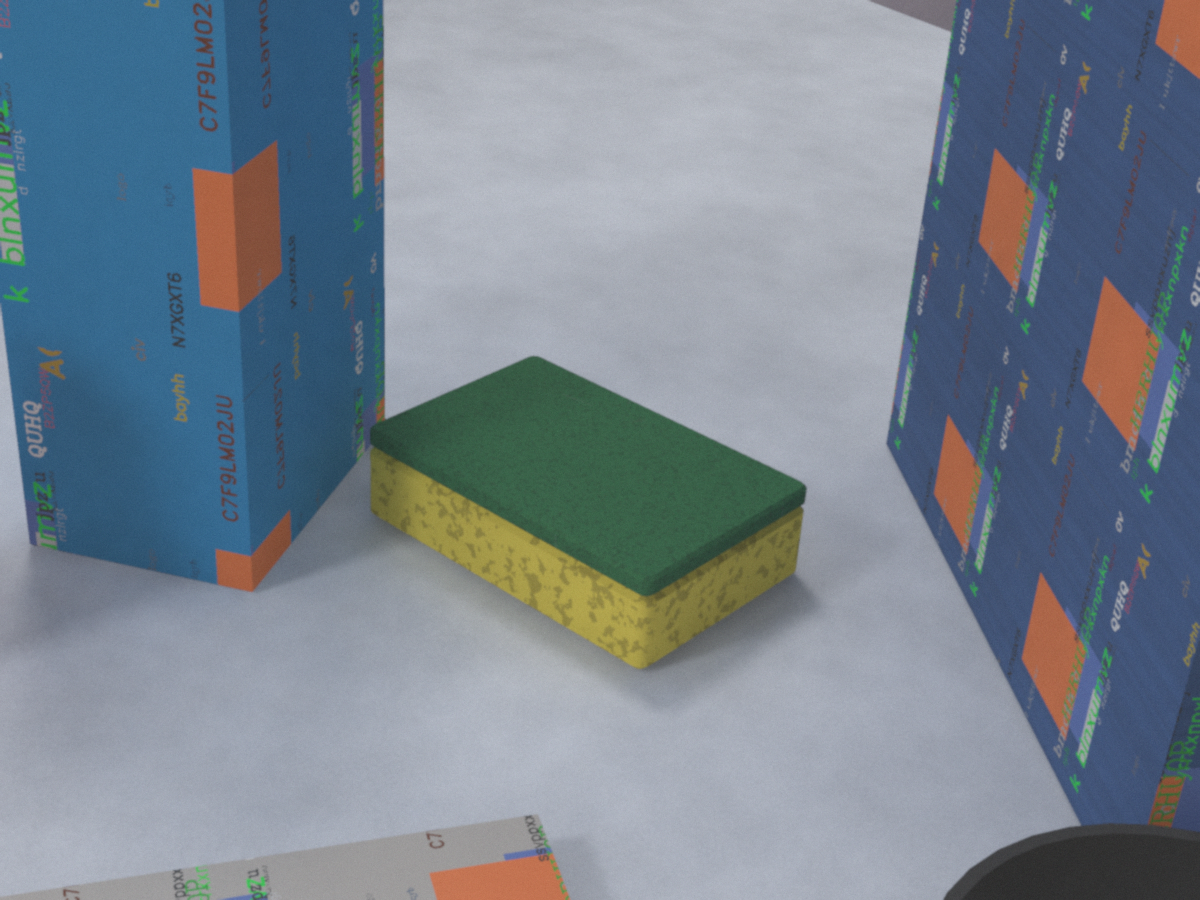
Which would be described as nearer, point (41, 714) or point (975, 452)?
point (41, 714)

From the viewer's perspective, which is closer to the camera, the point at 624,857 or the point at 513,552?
the point at 624,857

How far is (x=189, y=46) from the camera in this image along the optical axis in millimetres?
397

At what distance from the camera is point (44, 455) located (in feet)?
1.523

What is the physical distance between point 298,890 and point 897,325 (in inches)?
13.50

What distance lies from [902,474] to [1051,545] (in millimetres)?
118

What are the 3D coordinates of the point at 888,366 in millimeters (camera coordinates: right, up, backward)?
(97, 28, -603)

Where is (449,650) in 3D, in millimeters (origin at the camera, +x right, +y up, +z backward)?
(-38, -51, -451)

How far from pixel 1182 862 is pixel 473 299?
34.4 cm

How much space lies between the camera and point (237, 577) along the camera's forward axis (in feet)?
1.530

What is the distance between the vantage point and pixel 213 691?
1.417ft

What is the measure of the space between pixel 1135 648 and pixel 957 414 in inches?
4.86

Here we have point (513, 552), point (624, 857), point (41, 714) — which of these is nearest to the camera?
point (624, 857)

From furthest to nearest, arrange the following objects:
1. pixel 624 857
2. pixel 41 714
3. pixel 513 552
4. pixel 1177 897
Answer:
pixel 513 552 > pixel 41 714 > pixel 624 857 > pixel 1177 897

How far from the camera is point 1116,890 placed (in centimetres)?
35.9

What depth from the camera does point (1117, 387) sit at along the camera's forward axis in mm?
384

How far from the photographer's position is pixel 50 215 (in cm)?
42.8

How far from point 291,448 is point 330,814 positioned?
4.53 inches

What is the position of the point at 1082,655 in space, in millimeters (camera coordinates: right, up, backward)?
(109, -47, -405)

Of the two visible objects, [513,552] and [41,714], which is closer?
[41,714]

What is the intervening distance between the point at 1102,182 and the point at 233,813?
0.236 m

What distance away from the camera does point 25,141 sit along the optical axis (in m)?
0.420

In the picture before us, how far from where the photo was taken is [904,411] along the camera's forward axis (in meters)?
0.536
